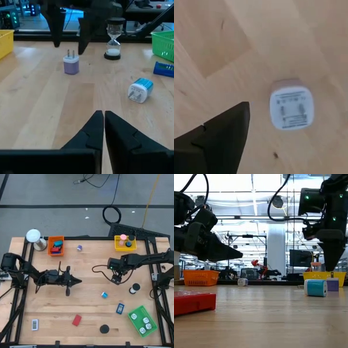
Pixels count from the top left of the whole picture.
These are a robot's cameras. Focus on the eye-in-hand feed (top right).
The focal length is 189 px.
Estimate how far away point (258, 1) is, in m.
0.143
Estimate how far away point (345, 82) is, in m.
0.159
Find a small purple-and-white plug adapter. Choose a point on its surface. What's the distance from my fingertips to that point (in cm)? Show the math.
Where the fingertips would meet: pixel (300, 108), depth ≈ 10.9 cm
Small purple-and-white plug adapter: pixel (292, 110), depth ≈ 12.4 cm
Ahead = object depth - fingertip depth = 12.4 - 10.9 = 1.5 cm
Right of the fingertips ≈ -0.4 cm
Down from the fingertips ≈ 0.4 cm
Distance = sqrt(ahead^2 + right^2 + down^2) = sqrt(1.5^2 + (-0.4)^2 + 0.4^2) = 1.6 cm
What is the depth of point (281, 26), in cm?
14.7
